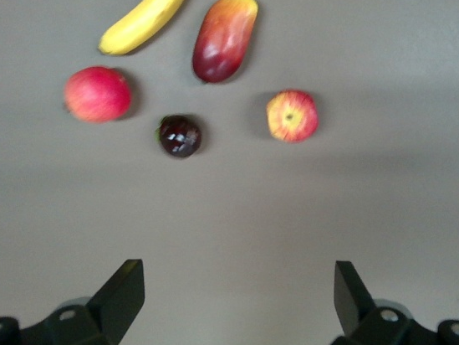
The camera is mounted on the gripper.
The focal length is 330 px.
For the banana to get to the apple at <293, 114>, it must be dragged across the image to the right.
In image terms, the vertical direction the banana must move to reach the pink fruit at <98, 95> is down.
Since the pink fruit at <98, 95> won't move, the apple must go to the left in the image to meet it.
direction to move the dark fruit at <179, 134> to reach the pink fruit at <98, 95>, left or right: left
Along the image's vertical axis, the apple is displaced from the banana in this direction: down.
